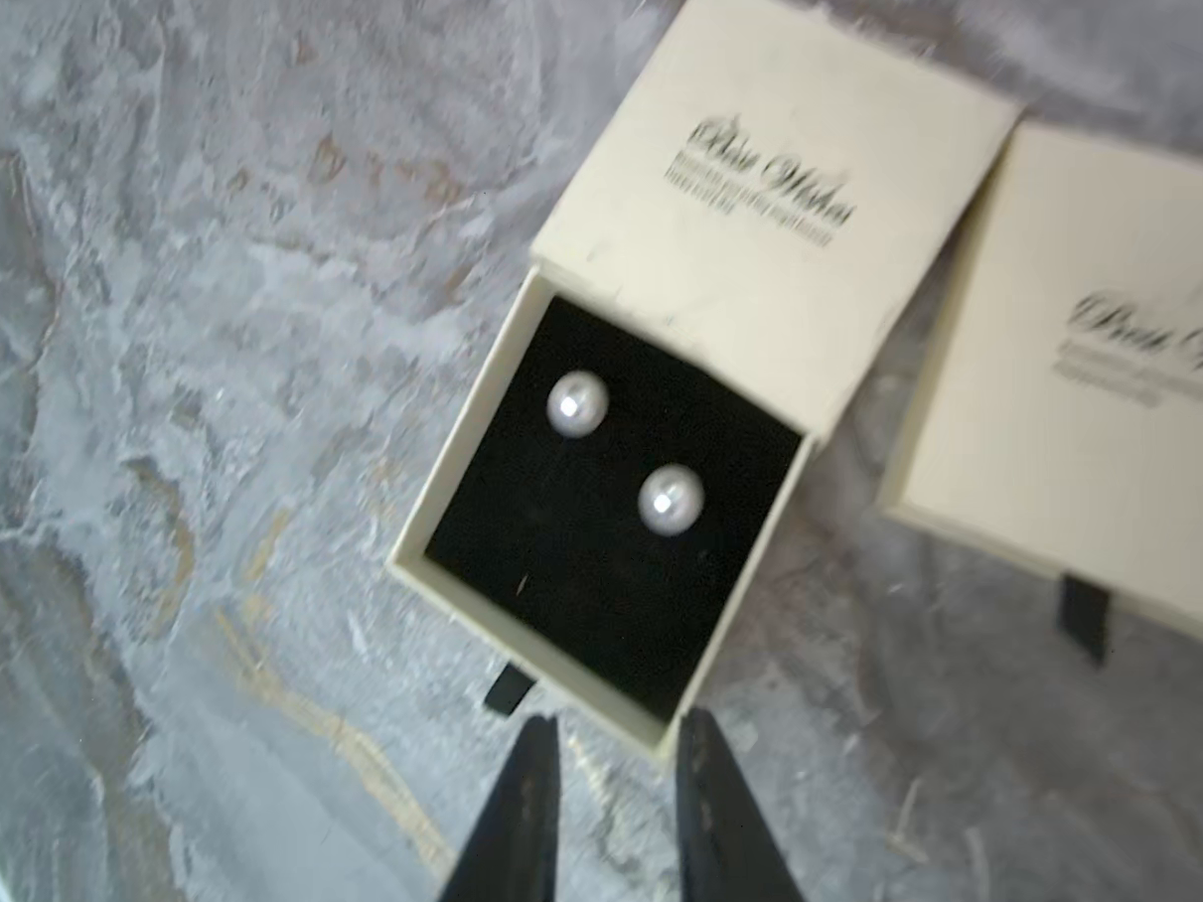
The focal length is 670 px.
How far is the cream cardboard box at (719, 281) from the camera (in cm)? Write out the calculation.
True size ≈ 15.3 cm
Endpoints: (511, 659), (855, 35)
Apparent size = √((855 − 511)² + (659 − 35)²) = 713 px
Distance = focal length × true size ÷ apparent size = 670 × 15.3 ÷ 713 = 14.4 cm
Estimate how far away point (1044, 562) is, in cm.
12.7
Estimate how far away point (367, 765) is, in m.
0.177
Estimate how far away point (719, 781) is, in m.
0.078
